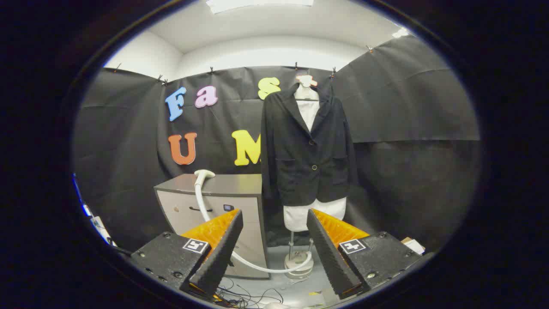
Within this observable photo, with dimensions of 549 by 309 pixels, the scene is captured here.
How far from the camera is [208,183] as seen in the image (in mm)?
581

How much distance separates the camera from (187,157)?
1002 millimetres

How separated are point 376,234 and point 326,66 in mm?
1522

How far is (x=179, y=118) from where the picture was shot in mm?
959

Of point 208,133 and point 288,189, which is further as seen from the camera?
point 208,133

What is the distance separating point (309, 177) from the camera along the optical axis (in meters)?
0.572

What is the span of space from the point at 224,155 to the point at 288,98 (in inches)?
28.57

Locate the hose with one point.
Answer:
[240,257]

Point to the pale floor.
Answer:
(295, 285)

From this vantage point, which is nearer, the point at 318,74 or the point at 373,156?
the point at 373,156

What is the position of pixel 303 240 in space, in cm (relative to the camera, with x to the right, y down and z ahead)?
(23.5, 90.8, 107.6)

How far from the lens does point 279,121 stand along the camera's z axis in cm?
57.8

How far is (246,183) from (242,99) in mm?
779

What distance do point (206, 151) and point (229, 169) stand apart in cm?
26.2

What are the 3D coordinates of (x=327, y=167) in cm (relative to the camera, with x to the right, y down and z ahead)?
(21.7, 5.2, 58.0)

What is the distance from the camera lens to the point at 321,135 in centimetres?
58.8

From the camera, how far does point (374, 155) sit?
0.700 m

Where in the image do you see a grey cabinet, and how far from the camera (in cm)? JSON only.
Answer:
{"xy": [223, 189], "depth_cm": 51.5}

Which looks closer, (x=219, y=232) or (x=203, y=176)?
(x=219, y=232)

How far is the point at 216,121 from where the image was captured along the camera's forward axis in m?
0.989
